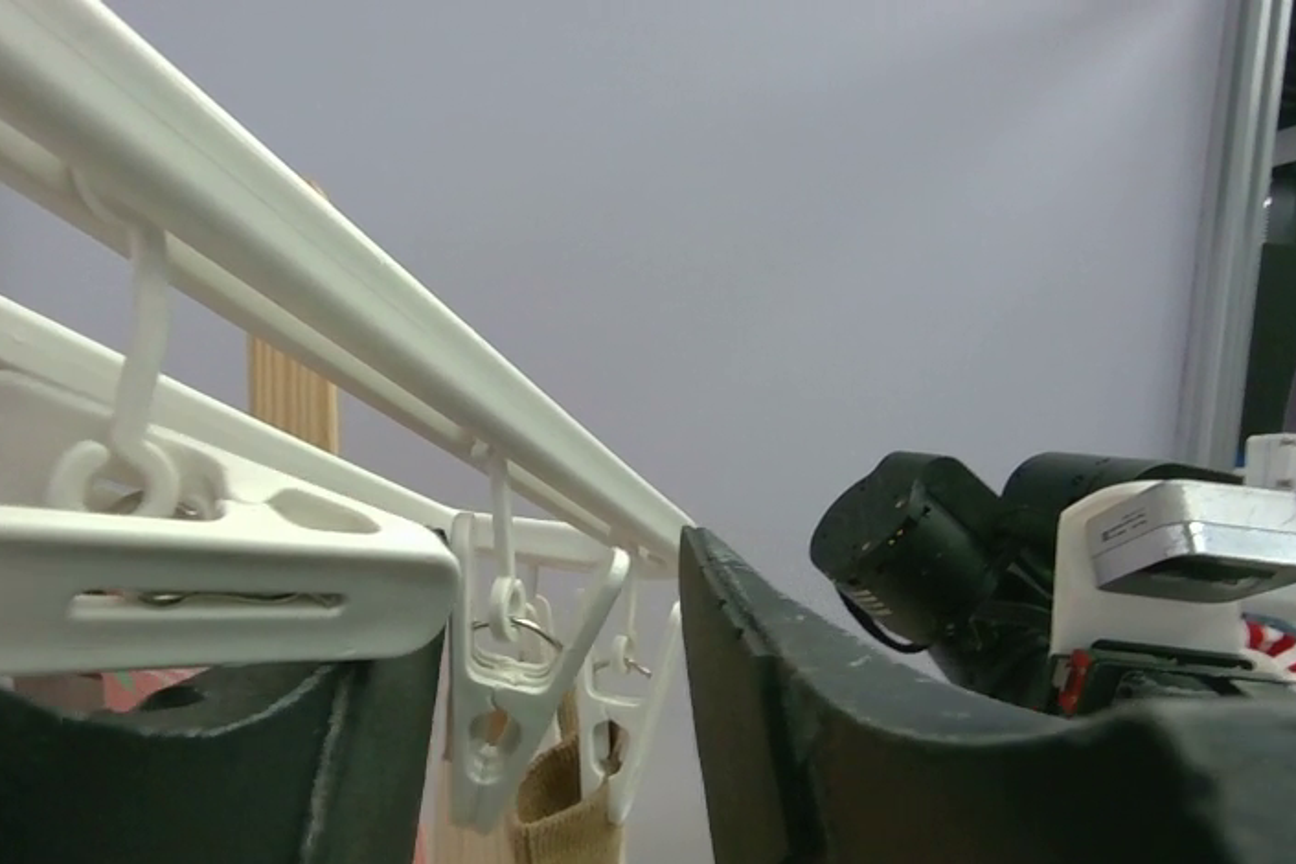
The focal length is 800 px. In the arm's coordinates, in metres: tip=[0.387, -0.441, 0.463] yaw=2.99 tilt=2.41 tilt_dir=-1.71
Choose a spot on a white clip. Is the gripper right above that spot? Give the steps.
White clip: pixel (603, 708)
Where the gripper would land: (560, 544)
Gap right in the image ≈ 0.011 m
Gap up in the image ≈ 0.039 m (measured in the arm's xy plane; from this camera angle, the point appears below the landing spot)
Image right, in the arm's axes = (cos(yaw), sin(yaw)) = (cos(2.99), sin(2.99)) = (-0.989, 0.151)
Image up, in the arm's axes = (-sin(yaw), cos(yaw)) = (-0.151, -0.989)
Move = gap right · image right + gap up · image up = 0.011 · (-0.989, 0.151) + 0.039 · (-0.151, -0.989) = (-0.017, -0.037) m
New position = tip + move = (0.387, -0.441) + (-0.017, -0.037) = (0.370, -0.478) m
Length of the move = √((-0.017)² + (-0.037)²) = 0.041 m
Lined up (within 0.02 m)? 0.041 ≥ 0.02, so no
